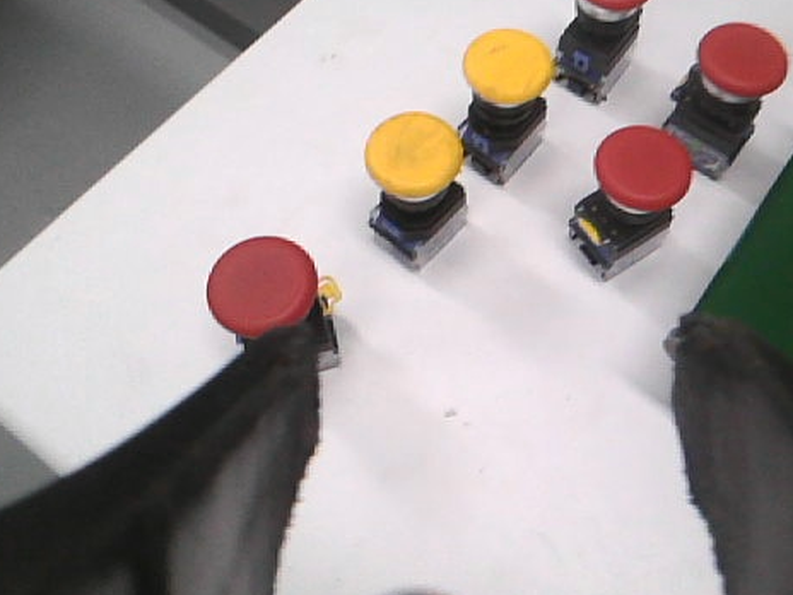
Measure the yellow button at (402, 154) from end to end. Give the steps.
Physical size ≈ 3.7 cm
Edge pixels: (366, 154), (462, 154)
Size in the image = 462 − 366 = 96 px
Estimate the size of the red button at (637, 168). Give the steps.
Physical size ≈ 3.7 cm
Edge pixels: (595, 168), (691, 168)
Size in the image = 691 − 595 = 96 px
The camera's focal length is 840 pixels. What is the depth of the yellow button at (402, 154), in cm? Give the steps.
Depth = focal length × physical size / size in the image = 840 × 3.7 / 96 = 32.4 cm
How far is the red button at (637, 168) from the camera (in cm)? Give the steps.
Depth = focal length × physical size / size in the image = 840 × 3.7 / 96 = 32.4 cm
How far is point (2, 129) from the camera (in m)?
1.256
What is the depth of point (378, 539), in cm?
32.6
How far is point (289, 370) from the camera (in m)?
0.103
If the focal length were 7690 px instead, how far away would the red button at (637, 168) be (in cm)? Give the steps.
Depth = focal length × physical size / size in the image = 7690 × 3.7 / 96 = 296.4 cm
